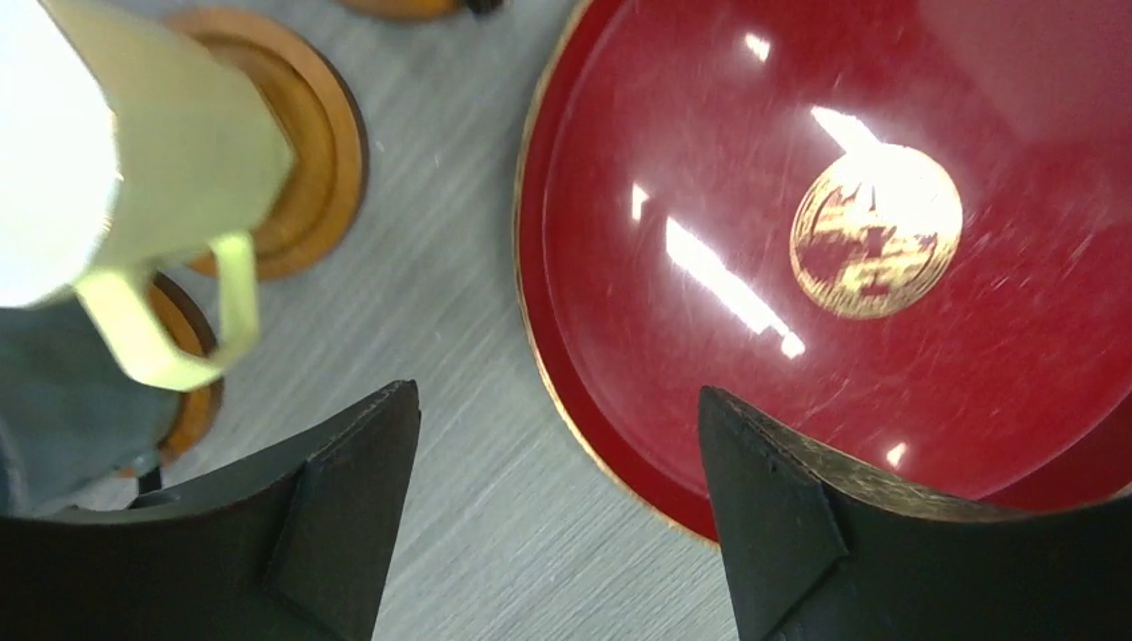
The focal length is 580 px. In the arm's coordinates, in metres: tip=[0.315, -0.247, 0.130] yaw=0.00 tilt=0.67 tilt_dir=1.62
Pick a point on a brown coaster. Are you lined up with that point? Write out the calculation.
Brown coaster: at (305, 227)
Going straight down, the gripper lands at: (569, 316)
Gap right in the picture ≈ -0.112 m
Gap up in the picture ≈ 0.039 m
Picture right, in the arm's axes = (cos(yaw), sin(yaw)) = (cos(0.00), sin(0.00)) = (1.000, 0.000)
Picture up, in the arm's axes = (-sin(yaw), cos(yaw)) = (0.000, 1.000)
Move = gap right × picture right + gap up × picture up = -0.112 × (1.000, 0.000) + 0.039 × (0.000, 1.000) = (-0.112, 0.039) m
New position = tip + move = (0.315, -0.247) + (-0.112, 0.039) = (0.203, -0.208) m
Length of the move = √((-0.112)² + 0.039²) = 0.119 m
Lined up (within 0.02 m)? 0.119 ≥ 0.02, so no
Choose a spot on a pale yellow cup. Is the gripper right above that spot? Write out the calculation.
Pale yellow cup: at (147, 156)
Going straight down, the gripper lands at: (569, 316)
Gap right in the picture ≈ -0.100 m
Gap up in the picture ≈ 0.060 m
Picture right, in the arm's axes = (cos(yaw), sin(yaw)) = (cos(0.00), sin(0.00)) = (1.000, 0.000)
Picture up, in the arm's axes = (-sin(yaw), cos(yaw)) = (0.000, 1.000)
Move = gap right × picture right + gap up × picture up = -0.100 × (1.000, 0.000) + 0.060 × (0.000, 1.000) = (-0.100, 0.060) m
New position = tip + move = (0.315, -0.247) + (-0.100, 0.060) = (0.215, -0.187) m
Length of the move = √((-0.100)² + 0.060²) = 0.117 m
Lined up (within 0.02 m)? 0.117 ≥ 0.02, so no
